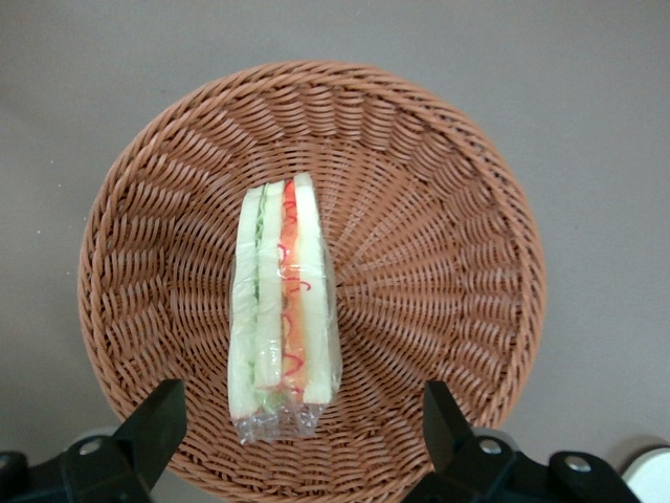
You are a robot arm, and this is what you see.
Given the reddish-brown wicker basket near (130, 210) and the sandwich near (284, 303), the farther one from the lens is the reddish-brown wicker basket.
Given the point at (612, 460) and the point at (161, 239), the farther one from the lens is the point at (612, 460).
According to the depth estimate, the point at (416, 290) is 11 inches from the camera.
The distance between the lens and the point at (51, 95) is 11 inches.
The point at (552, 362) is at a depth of 13 inches.
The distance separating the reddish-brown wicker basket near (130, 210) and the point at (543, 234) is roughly 12 inches.
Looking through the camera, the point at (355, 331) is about 12 inches away.
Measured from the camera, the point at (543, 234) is 12 inches away.
